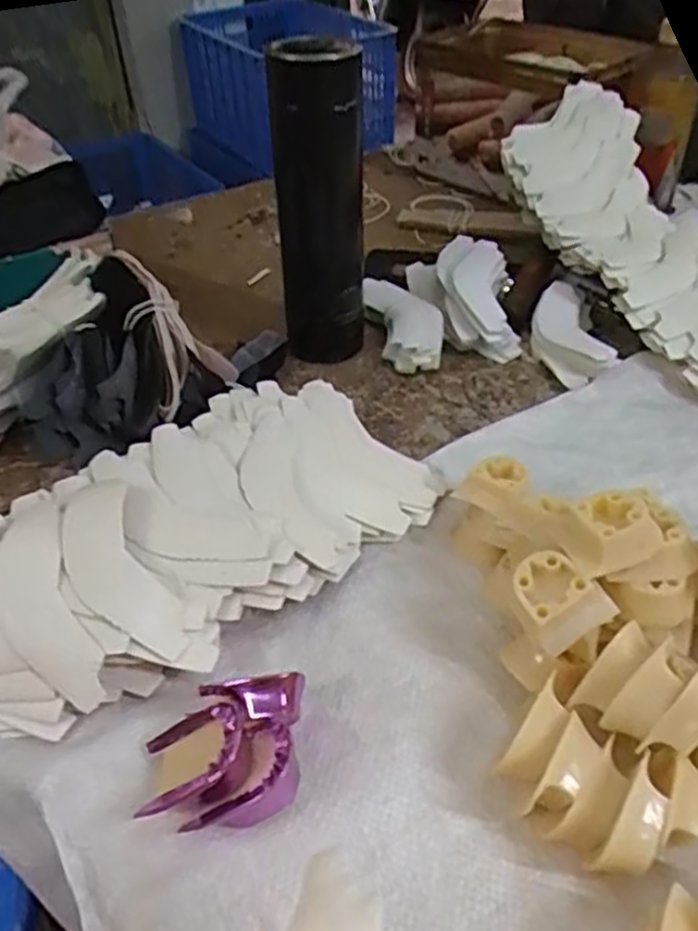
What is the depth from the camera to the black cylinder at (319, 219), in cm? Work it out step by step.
Edges: (313, 35), (317, 363)
Real size across the line of sight: about 25.0 cm
Size in pixels = sqrt((317 - 313)^2 + (363 - 35)^2) = 328 px
Focal length: about 740 px
Distance = focal length * real size / size in pixels = 740 * 25.0 / 328 = 56.4 cm
